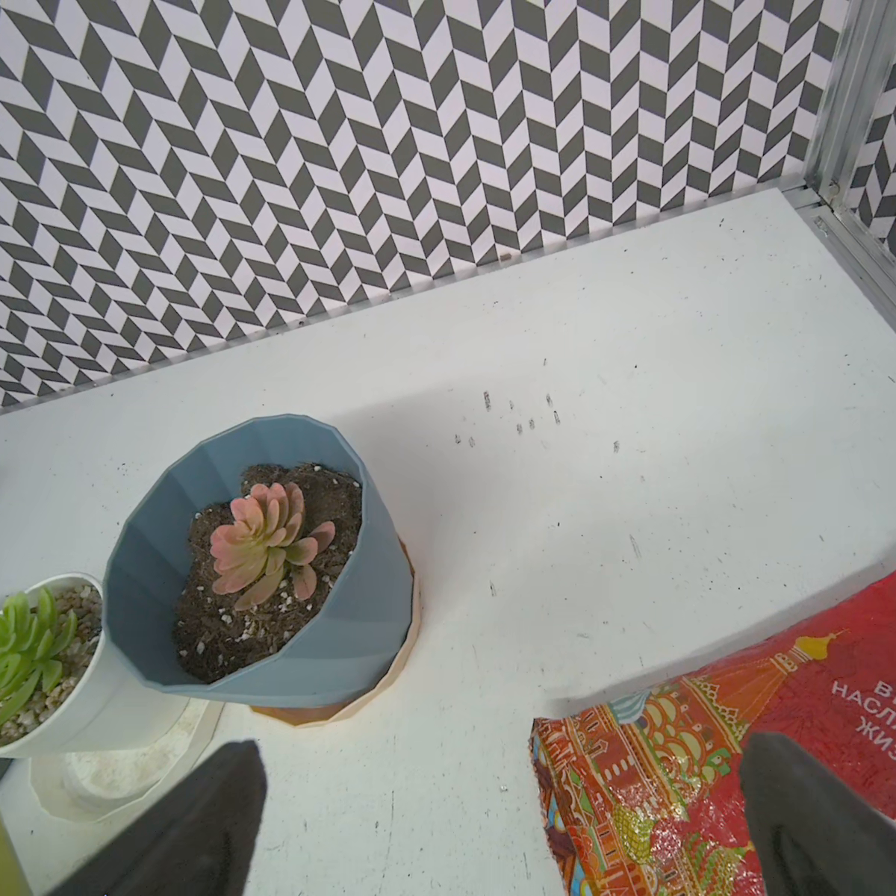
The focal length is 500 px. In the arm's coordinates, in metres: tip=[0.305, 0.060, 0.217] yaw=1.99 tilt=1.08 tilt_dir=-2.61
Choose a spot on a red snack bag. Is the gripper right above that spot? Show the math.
Red snack bag: pixel (844, 738)
Going straight down, the gripper lands at: (550, 807)
Error right in the picture ≈ 0.128 m
Error up in the picture ≈ 0.022 m
Picture right, in the arm's axes = (cos(yaw), sin(yaw)) = (cos(1.99), sin(1.99)) = (-0.407, 0.913)
Picture up, in the arm's axes = (-sin(yaw), cos(yaw)) = (-0.913, -0.407)
Move = error right × picture right + error up × picture up = 0.128 × (-0.407, 0.913) + 0.022 × (-0.913, -0.407) = (-0.072, 0.108) m
Goal = tip + move = (0.305, 0.060) + (-0.072, 0.108) = (0.233, 0.168) m
Length of the move = √((-0.072)² + 0.108²) = 0.130 m
Lined up (within 0.02 m)? 0.130 ≥ 0.02, so no
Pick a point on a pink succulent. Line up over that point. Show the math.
Pink succulent: pixel (259, 556)
Going straight down, the gripper lands at: (550, 807)
Error right in the picture ≈ -0.122 m
Error up in the picture ≈ 0.092 m
Picture right, in the arm's axes = (cos(yaw), sin(yaw)) = (cos(1.99), sin(1.99)) = (-0.407, 0.913)
Picture up, in the arm's axes = (-sin(yaw), cos(yaw)) = (-0.913, -0.407)
Move = error right × picture right + error up × picture up = -0.122 × (-0.407, 0.913) + 0.092 × (-0.913, -0.407) = (-0.034, -0.149) m
Goal = tip + move = (0.305, 0.060) + (-0.034, -0.149) = (0.271, -0.089) m
Length of the move = √((-0.034)² + (-0.149)²) = 0.153 m
Lined up before moving (within 0.02 m)? 0.153 ≥ 0.02, so no
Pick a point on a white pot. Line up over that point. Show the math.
White pot: pixel (27, 654)
Going straight down, the gripper lands at: (550, 807)
Error right in the picture ≈ -0.255 m
Error up in the picture ≈ 0.059 m
Picture right, in the arm's axes = (cos(yaw), sin(yaw)) = (cos(1.99), sin(1.99)) = (-0.407, 0.913)
Picture up, in the arm's axes = (-sin(yaw), cos(yaw)) = (-0.913, -0.407)
Move = error right × picture right + error up × picture up = -0.255 × (-0.407, 0.913) + 0.059 × (-0.913, -0.407) = (0.050, -0.257) m
Goal = tip + move = (0.305, 0.060) + (0.050, -0.257) = (0.355, -0.197) m
Length of the move = √(0.050² + (-0.257)²) = 0.262 m
Lined up before moving (within 0.02 m)? 0.262 ≥ 0.02, so no
